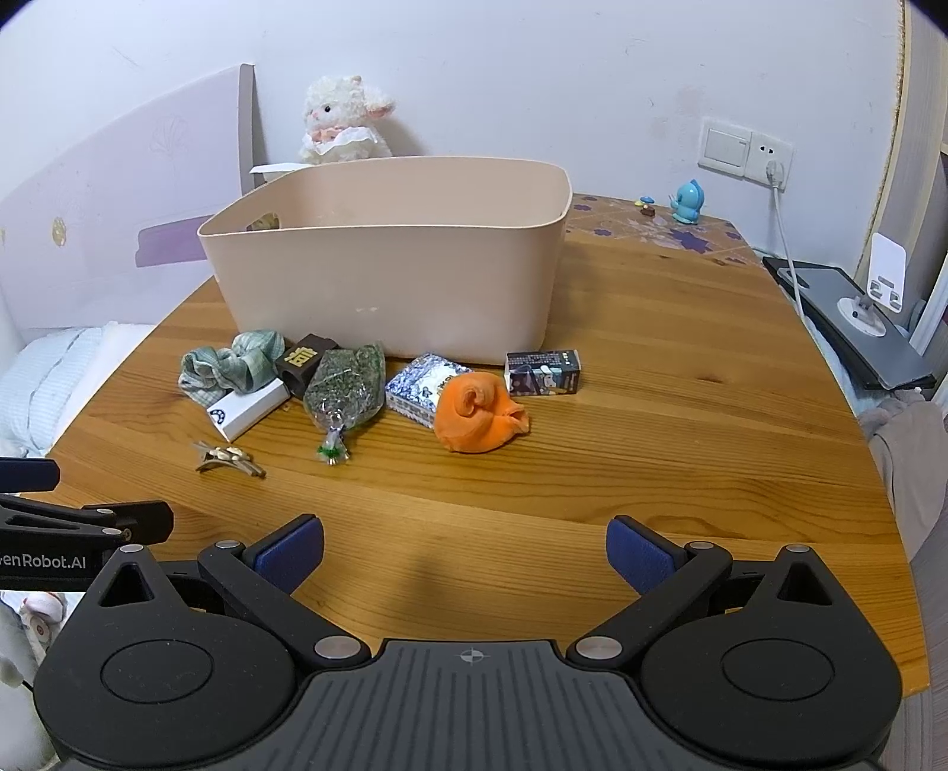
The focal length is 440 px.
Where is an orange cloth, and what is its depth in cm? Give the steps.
Pixel: (475, 416)
Edge pixels: (435, 432), (508, 395)
Apparent span = sqrt((508 - 435)^2 + (432 - 395)^2) = 82 px
Real span ≈ 5.1 cm
Distance = focal length * real span / apparent span = 440 * 5.1 / 82 = 27.4 cm
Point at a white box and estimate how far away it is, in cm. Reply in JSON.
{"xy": [235, 413], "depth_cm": 28.7}
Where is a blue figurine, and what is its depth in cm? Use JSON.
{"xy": [689, 199], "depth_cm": 55.6}
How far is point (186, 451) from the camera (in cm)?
28.2
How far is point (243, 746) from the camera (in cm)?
3.5
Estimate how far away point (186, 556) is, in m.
0.222
